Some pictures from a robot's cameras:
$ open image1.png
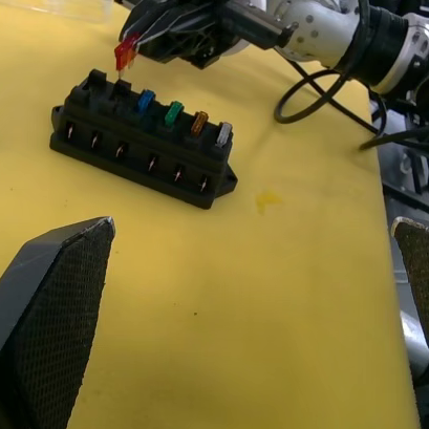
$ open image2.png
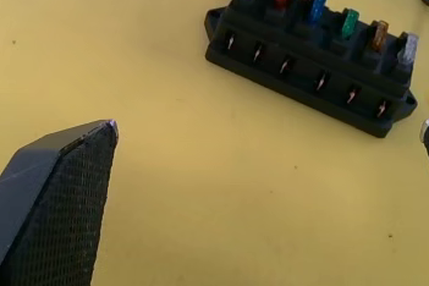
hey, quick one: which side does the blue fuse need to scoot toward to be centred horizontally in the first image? right
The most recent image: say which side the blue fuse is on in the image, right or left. right
